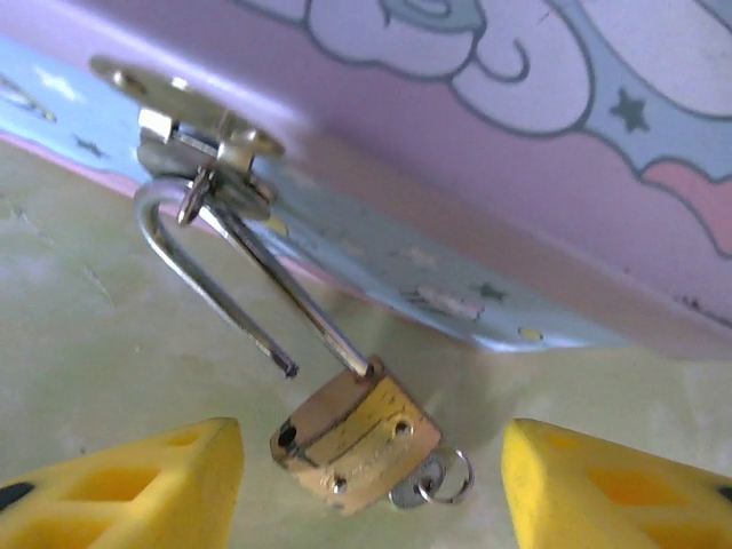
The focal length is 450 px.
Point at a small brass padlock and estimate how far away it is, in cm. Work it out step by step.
Pixel: (359, 435)
Endpoints: (313, 394), (393, 485)
Apparent size = √((393 - 313)² + (485 - 394)²) = 121 px
Real size ≈ 2.8 cm
Distance from the camera = focal length × real size / apparent size = 450 × 2.8 / 121 = 10.4 cm
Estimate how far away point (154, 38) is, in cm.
4.6
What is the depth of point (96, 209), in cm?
10.8
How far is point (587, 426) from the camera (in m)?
0.129
